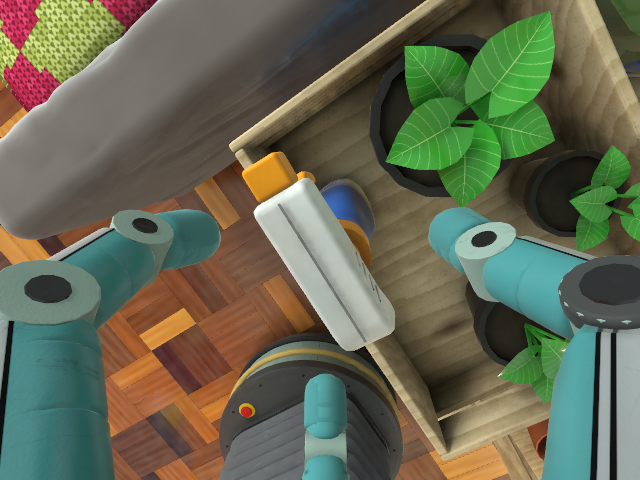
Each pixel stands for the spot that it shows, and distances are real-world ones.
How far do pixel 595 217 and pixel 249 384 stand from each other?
0.966 m

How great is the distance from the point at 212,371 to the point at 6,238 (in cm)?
84.6

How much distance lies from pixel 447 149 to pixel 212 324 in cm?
120.4

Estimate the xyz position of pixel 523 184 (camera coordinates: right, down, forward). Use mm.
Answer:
(155, -42, 269)

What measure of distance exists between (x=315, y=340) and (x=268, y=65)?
0.855 m

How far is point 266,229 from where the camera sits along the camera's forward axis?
5.25 inches

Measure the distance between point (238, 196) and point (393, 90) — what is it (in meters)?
0.943

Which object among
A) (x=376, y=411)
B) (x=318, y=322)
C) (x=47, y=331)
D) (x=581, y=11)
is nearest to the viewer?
(x=47, y=331)

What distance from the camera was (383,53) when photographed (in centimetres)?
23.6

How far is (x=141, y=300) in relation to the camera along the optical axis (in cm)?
123.7

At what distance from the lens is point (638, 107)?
20.9cm

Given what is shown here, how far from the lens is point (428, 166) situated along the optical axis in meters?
0.170

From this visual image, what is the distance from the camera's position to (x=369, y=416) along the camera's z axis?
0.987m

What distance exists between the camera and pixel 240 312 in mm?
1217

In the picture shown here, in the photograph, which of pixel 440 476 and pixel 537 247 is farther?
pixel 440 476

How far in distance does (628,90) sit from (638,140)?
1.23 inches

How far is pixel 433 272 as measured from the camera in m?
0.330

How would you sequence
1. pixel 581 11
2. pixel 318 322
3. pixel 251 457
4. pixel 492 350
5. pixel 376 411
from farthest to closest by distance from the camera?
pixel 318 322 > pixel 376 411 > pixel 251 457 > pixel 492 350 > pixel 581 11

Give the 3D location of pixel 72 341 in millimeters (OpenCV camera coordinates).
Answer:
(-43, 18, 62)

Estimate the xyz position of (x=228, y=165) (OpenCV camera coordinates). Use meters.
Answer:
(-0.259, -0.211, 1.000)

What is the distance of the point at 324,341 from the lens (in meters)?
1.110

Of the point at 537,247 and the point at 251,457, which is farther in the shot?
the point at 251,457

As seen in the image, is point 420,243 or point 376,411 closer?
point 420,243
